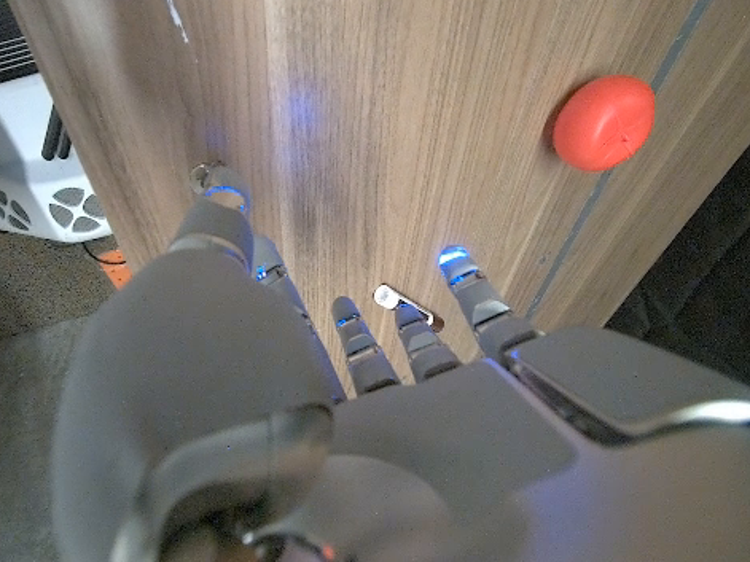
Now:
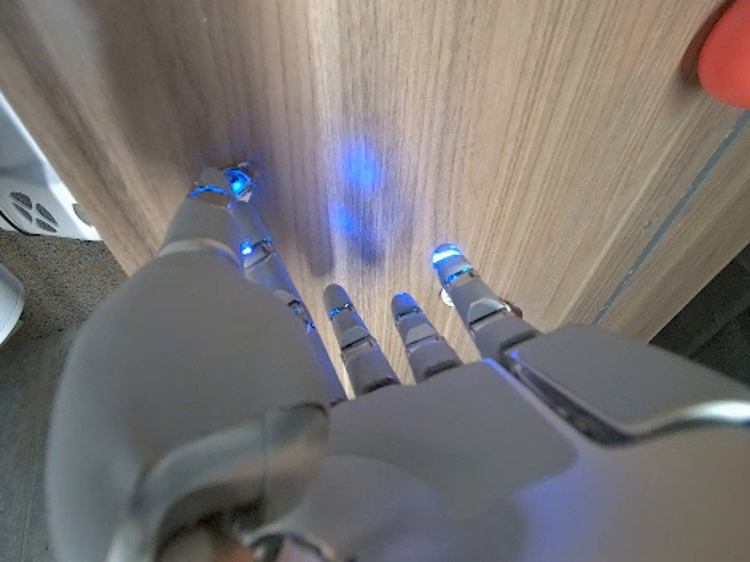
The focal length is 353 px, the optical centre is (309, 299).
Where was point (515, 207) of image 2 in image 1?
[429, 228]
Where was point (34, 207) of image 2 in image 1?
[8, 204]
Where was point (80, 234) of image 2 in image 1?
[54, 235]
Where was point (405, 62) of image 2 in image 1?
[337, 107]
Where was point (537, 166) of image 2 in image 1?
[443, 197]
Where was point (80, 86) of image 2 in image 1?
[104, 92]
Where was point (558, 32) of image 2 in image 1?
[446, 101]
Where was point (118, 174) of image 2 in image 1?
[121, 158]
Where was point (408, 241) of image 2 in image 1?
[344, 244]
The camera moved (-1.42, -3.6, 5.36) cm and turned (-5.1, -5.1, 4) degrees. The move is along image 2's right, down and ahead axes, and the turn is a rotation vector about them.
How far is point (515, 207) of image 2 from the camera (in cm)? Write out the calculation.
Match in image 1: (429, 228)
Lens distortion: small, but non-square pixels can throw off triangulation
Estimated depth ~ 25.3 cm
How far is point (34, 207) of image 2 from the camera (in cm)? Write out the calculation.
Match in image 1: (8, 204)
Lens distortion: small, but non-square pixels can throw off triangulation
Estimated depth ~ 68.9 cm
